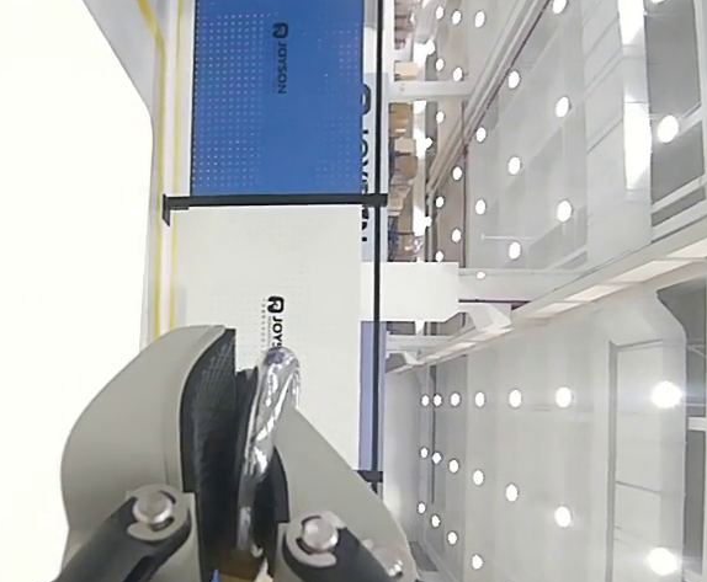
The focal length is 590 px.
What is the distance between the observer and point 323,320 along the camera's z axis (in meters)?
3.115

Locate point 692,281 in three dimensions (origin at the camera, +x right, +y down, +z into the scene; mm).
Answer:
(3213, -64, 6238)

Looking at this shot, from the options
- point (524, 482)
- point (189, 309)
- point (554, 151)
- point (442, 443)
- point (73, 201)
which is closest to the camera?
point (73, 201)

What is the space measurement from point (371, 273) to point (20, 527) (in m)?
2.892

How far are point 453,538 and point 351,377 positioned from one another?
6.195m

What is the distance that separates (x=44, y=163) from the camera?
0.357 metres

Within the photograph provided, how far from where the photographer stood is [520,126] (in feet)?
24.916

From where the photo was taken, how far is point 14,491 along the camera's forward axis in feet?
1.012

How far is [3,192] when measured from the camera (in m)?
0.305

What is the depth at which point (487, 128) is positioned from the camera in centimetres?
820.7

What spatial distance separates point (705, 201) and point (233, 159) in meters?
4.442

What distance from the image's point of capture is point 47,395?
35.9 centimetres

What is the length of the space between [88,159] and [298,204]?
279.8 centimetres

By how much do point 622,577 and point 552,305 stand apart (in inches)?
123.23

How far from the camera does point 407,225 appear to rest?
828.7cm

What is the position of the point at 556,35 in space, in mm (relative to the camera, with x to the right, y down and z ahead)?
(2089, -2656, 7049)

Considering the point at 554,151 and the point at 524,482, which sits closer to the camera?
the point at 554,151

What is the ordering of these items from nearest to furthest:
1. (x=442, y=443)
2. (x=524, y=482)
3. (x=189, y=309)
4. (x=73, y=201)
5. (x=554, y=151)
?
1. (x=73, y=201)
2. (x=189, y=309)
3. (x=554, y=151)
4. (x=524, y=482)
5. (x=442, y=443)

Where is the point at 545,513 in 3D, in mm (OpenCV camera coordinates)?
(2387, 2757, 7414)

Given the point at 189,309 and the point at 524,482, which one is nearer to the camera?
the point at 189,309

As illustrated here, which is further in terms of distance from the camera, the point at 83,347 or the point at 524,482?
the point at 524,482

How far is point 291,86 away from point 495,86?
5.231 metres

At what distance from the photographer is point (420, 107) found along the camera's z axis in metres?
8.314
